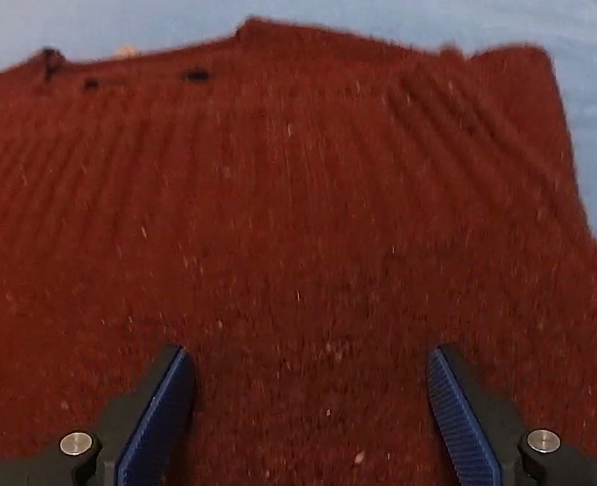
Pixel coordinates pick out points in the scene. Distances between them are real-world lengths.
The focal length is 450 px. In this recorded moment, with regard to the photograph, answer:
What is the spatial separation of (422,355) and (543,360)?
1.46 inches

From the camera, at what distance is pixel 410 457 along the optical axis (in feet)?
0.36

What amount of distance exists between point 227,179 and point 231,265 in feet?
0.13

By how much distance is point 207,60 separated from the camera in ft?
0.81

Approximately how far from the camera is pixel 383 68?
0.671 feet

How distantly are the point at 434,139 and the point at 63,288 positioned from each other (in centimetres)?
15.2

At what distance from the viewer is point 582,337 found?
4.57 inches

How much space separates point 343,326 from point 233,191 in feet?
0.22

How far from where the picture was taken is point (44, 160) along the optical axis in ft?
0.65

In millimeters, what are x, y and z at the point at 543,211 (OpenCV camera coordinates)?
(85, -11, 139)

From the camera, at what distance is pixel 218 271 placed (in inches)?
5.75

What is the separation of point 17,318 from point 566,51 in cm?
35.0

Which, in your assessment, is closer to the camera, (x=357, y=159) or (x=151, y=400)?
(x=151, y=400)

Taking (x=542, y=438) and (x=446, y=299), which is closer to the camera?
(x=542, y=438)

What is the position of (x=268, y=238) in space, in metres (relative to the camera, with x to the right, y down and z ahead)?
(-0.010, -0.001, 0.151)

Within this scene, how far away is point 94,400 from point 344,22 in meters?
0.27

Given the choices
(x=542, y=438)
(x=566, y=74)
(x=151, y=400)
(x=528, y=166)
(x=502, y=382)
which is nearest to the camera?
(x=542, y=438)

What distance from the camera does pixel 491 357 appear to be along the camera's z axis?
0.389 ft

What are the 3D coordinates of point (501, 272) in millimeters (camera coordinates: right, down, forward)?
(64, 10, 132)

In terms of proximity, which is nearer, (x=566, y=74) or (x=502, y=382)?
(x=502, y=382)

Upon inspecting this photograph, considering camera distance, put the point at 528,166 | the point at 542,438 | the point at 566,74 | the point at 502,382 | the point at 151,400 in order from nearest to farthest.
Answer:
the point at 542,438, the point at 151,400, the point at 502,382, the point at 528,166, the point at 566,74

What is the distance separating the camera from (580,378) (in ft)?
0.36

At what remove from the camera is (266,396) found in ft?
0.40
